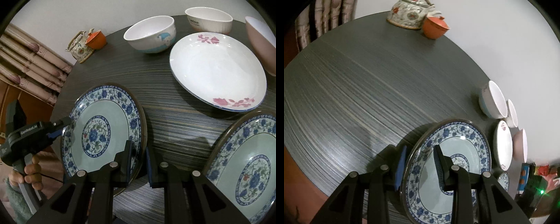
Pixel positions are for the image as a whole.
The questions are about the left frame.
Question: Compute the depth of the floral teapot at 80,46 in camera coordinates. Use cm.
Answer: 35 cm

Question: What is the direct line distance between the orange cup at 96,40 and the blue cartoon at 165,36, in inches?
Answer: 12 in

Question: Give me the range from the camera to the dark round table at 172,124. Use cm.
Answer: 14 cm

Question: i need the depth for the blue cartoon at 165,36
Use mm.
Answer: 144 mm

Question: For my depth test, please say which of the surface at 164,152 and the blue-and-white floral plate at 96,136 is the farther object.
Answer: the blue-and-white floral plate at 96,136

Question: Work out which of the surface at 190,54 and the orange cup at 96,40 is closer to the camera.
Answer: the surface at 190,54

